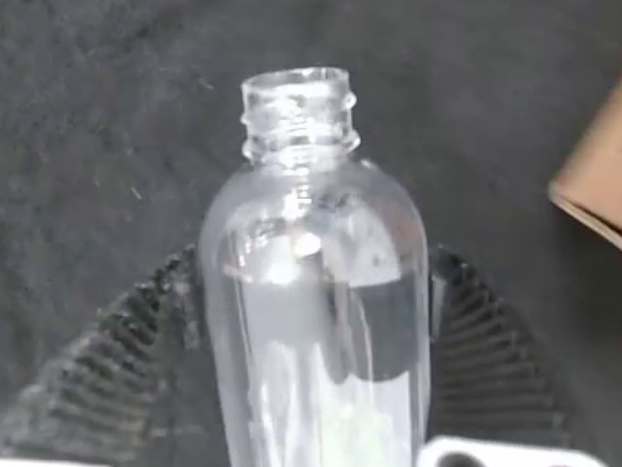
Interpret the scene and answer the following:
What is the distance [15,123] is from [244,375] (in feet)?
0.25

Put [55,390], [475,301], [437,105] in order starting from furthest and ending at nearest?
[437,105]
[475,301]
[55,390]

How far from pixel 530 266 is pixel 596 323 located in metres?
0.03

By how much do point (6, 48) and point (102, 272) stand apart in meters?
0.06

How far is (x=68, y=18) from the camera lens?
12.8 centimetres

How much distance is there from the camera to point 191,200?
0.14 m

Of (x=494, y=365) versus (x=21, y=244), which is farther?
(x=21, y=244)

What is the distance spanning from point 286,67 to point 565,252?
8.1 centimetres

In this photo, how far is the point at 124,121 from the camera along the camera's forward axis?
13.6 centimetres

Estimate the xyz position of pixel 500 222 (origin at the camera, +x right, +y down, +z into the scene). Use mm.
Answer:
(45, -3, 151)

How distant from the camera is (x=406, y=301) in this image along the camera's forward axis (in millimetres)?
118

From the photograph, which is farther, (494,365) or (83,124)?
(83,124)

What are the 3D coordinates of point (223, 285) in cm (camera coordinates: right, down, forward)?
(-1.7, 1.0, 11.8)

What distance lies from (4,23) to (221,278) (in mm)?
72

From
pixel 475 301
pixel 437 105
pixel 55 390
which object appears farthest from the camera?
pixel 437 105

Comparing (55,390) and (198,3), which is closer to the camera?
(55,390)

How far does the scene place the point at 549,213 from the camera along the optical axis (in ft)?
0.49

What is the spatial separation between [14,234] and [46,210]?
0.40 inches

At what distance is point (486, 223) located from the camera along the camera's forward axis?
0.15m

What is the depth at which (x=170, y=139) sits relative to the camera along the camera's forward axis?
5.41 inches

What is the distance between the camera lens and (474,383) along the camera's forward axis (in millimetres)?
99

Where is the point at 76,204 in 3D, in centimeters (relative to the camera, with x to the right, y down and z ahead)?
(-5.4, -0.7, 14.1)

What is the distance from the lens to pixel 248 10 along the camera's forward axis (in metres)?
0.13
